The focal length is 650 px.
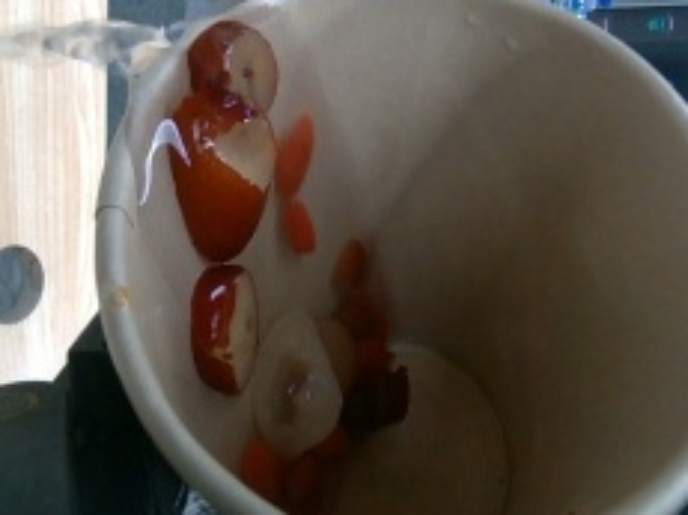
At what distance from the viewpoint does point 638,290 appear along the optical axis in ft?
0.31

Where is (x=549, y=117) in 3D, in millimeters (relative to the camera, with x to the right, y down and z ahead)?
(34, -24, 109)

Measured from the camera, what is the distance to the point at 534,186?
120 millimetres

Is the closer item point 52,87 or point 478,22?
point 478,22

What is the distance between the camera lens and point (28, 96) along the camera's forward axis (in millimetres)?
397

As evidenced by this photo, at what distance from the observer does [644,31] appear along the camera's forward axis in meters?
1.54

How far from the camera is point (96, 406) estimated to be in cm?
7.5

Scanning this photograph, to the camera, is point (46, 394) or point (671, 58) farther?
point (671, 58)

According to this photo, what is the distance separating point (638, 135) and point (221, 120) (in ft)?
0.20

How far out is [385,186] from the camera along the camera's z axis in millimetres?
137

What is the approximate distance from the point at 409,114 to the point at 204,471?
0.08 metres

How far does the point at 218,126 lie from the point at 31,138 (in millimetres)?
366

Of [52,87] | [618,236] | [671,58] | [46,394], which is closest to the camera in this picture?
[46,394]

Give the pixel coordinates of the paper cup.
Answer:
(570,254)

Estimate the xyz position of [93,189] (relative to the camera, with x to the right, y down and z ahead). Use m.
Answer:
(-0.179, -0.049, 0.458)

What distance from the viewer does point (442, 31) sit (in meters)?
0.10

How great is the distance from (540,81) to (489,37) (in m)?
0.01

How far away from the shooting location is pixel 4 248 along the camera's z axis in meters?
0.39
